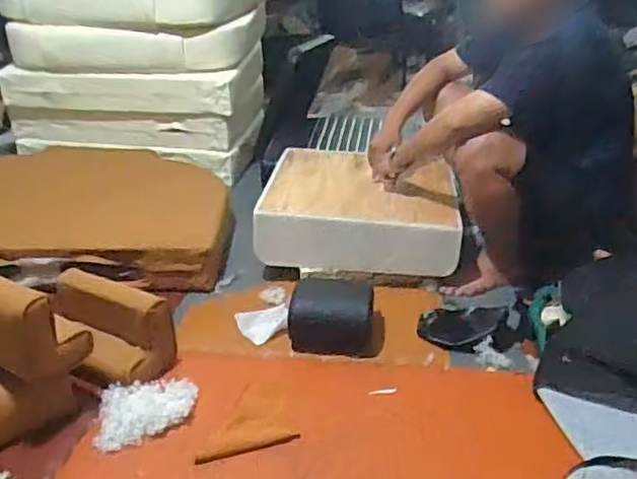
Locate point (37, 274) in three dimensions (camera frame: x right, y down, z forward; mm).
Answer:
(-694, 86, 1624)

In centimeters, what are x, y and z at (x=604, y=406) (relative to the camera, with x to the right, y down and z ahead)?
(51.8, 30.3, 119.4)

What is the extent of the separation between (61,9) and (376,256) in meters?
1.59

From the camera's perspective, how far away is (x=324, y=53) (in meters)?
2.70

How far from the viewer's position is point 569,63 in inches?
59.18

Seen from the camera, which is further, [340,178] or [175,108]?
[175,108]

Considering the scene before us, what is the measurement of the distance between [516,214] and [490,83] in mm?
331

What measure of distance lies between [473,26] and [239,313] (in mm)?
1150

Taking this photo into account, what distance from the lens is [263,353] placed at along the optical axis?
4.621 feet

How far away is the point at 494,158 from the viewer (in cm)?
149.0

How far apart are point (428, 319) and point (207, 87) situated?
1158 millimetres

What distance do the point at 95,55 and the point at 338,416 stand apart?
164.8cm

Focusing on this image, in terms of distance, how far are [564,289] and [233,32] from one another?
142.2cm

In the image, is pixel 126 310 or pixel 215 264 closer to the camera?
pixel 126 310

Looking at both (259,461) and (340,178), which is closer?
(259,461)

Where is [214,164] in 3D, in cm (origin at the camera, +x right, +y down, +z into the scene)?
(-36.2, -25.9, 228.9)

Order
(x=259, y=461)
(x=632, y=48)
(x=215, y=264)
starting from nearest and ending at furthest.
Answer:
(x=259, y=461) → (x=215, y=264) → (x=632, y=48)

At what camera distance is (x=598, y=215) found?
62.27 inches

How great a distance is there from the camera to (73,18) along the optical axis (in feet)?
8.00

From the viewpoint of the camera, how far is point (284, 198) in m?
1.72

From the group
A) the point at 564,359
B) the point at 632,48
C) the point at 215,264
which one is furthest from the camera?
the point at 632,48

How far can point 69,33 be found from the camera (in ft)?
7.45

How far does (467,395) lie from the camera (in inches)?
51.12
